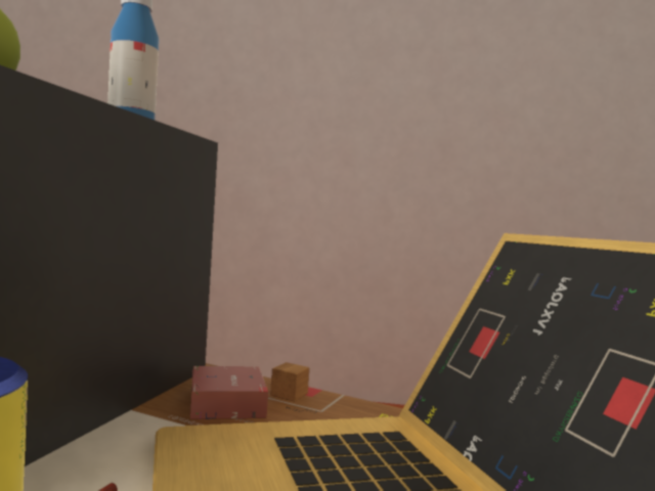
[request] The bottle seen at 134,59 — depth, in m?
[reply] 0.486 m
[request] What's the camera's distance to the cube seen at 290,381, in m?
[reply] 0.529 m
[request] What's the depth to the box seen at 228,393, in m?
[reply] 0.466 m
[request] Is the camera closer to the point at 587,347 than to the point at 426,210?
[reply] yes
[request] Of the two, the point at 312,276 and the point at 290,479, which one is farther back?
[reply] the point at 312,276
